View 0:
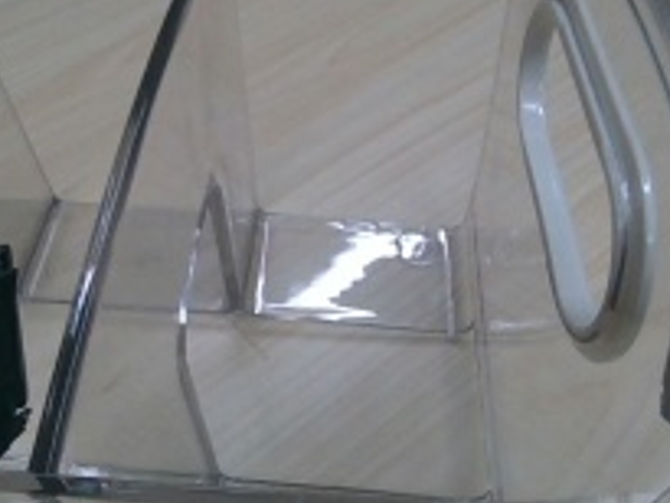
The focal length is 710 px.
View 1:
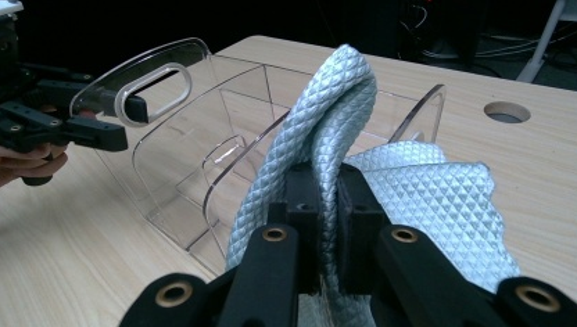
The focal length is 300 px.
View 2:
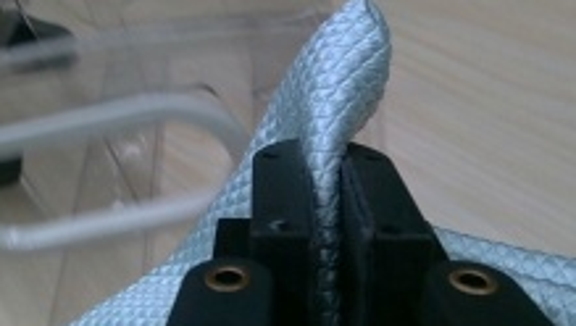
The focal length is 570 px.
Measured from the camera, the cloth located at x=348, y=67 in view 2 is 100 mm away.
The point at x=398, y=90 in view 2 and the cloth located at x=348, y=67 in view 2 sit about 222 mm from each other.
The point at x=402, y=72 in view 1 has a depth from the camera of 484 mm.
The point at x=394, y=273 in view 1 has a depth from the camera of 58 mm.
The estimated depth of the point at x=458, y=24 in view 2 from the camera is 347 mm.
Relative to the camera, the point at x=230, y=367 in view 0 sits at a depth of 237 mm.
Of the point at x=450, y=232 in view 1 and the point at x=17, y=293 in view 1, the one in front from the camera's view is the point at x=450, y=232 in view 1.
